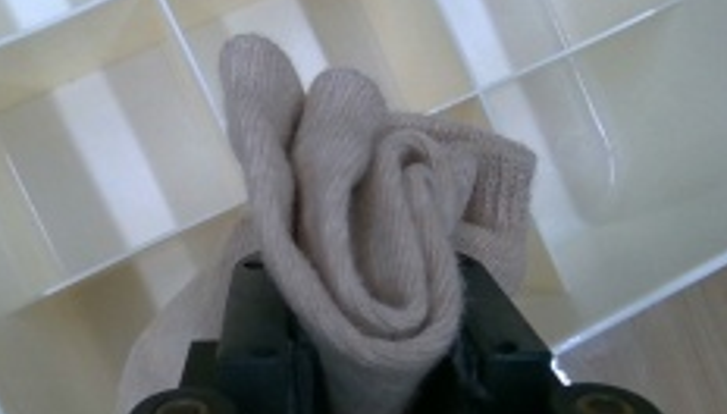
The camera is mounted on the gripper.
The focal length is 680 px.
The rolled beige sock located at x=368, y=236 has a depth from the camera of 0.085 m.
The distance from the rolled beige sock located at x=368, y=236 to the spot at pixel x=83, y=246 is 0.143 m.
The estimated depth of the spot at pixel x=465, y=359 from the camera is 0.077 m.
Between the spot at pixel x=468, y=39 and the spot at pixel x=271, y=186, the one lying at greater depth is the spot at pixel x=468, y=39.
Of the spot at pixel x=186, y=177 and the spot at pixel x=355, y=142, the one farther from the camera is the spot at pixel x=186, y=177.
Measured from the camera, the spot at pixel x=518, y=4 is 0.235 m away.
The distance between the lens and the spot at pixel x=83, y=246 is 0.199 m.
